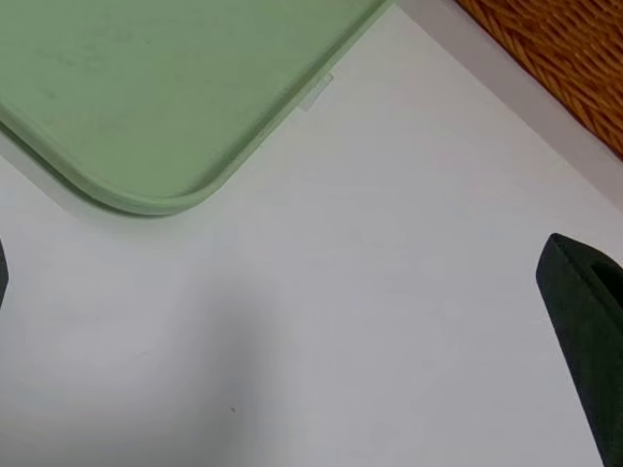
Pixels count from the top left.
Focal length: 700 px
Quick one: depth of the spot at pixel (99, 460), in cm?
17.5
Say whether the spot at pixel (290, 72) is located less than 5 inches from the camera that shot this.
no
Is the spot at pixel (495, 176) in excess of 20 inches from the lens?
no
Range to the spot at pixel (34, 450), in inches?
6.6
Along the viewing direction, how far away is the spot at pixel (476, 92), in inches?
14.5
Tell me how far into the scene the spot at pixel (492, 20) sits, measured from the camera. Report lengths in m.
0.401
